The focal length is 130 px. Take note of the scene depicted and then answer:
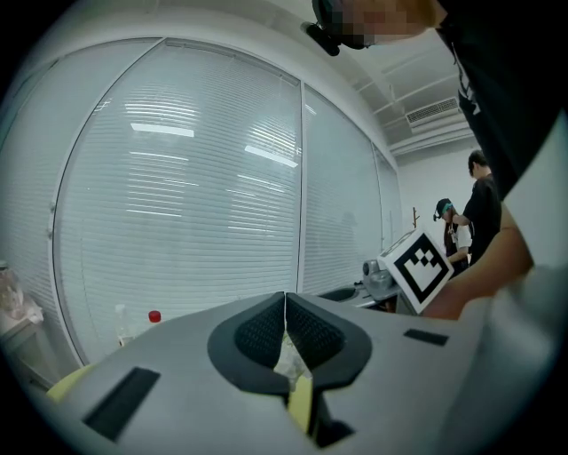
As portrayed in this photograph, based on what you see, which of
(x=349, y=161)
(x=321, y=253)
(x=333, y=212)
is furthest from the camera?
(x=349, y=161)

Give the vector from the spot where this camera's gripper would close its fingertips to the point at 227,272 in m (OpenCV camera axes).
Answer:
(-0.227, 0.124, 0.363)

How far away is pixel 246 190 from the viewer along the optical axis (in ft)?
1.733

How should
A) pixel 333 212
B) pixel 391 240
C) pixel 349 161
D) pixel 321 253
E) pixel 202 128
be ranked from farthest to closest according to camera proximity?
pixel 391 240
pixel 349 161
pixel 333 212
pixel 321 253
pixel 202 128

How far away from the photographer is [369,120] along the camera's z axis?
146.3cm

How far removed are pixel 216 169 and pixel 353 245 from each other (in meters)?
0.957

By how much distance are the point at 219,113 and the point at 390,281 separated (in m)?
0.789

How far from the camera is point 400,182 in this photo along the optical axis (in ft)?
6.282

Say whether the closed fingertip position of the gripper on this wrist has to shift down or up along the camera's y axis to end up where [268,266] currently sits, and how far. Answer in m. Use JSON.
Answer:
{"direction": "down", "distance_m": 0.120}

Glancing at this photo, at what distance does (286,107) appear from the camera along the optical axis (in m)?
0.662

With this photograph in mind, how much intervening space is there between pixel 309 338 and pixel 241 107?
832 mm

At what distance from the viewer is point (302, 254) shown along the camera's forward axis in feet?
2.109

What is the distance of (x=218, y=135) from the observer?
0.467m

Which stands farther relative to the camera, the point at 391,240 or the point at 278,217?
the point at 391,240

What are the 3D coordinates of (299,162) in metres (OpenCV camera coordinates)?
(0.079, -0.345, 0.677)

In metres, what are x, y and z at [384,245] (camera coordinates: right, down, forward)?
(1.092, 0.215, 1.257)

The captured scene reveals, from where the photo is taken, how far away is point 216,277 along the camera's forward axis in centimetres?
45.1

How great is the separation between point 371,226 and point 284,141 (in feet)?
3.306

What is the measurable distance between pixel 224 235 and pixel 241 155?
0.349 metres

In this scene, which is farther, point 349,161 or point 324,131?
point 349,161

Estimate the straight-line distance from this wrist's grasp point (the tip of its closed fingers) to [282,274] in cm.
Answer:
51.3

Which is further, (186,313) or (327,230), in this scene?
(327,230)

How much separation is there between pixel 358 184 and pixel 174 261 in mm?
1277

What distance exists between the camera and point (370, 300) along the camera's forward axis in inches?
4.60

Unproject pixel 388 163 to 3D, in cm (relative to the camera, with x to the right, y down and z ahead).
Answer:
(159.5, -97.5, 164.6)

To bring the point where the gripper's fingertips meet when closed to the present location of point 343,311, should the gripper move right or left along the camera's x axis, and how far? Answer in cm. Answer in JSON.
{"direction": "right", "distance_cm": 2.8}

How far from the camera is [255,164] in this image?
552 mm
